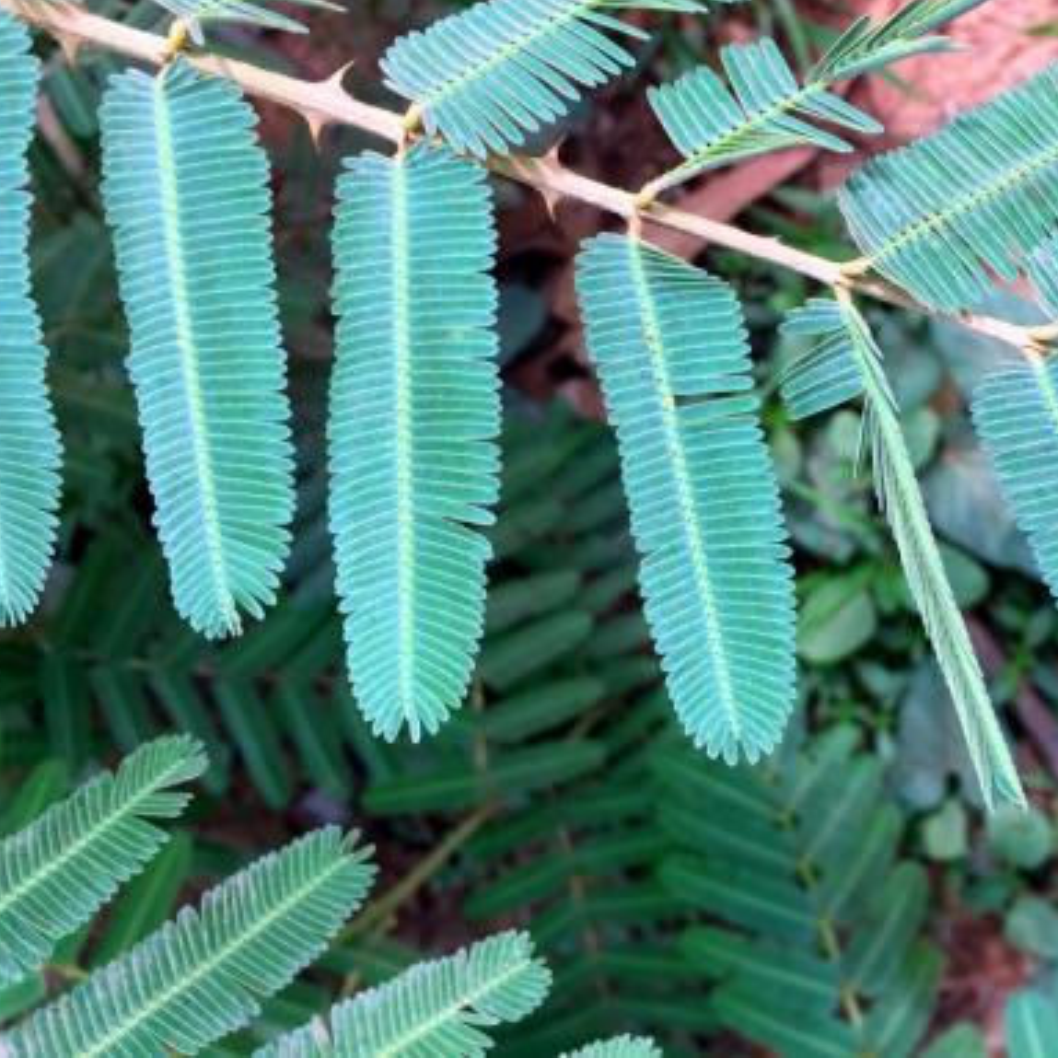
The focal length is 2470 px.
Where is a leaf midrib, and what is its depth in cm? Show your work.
Location: (186, 354)
Opposite edges: (153, 78), (225, 625)
Size in pixels = √((225 − 153)² + (625 − 78)²) = 552 px
Physical size ≈ 4.6 cm
Depth = focal length × physical size ÷ size in pixels = 2470 × 4.6 ÷ 552 = 20.6 cm
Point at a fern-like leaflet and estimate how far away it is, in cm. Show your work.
Location: (412, 429)
Opposite edges: (412, 733), (418, 147)
Size in pixels = √((418 − 412)² + (733 − 147)²) = 586 px
Physical size ≈ 4.8 cm
Depth = focal length × physical size ÷ size in pixels = 2470 × 4.8 ÷ 586 = 20.2 cm
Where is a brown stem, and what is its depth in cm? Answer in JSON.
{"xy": [540, 178], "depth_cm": 21.0}
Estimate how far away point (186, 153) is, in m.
0.21
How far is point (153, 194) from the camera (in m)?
0.20
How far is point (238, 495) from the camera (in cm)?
20.2
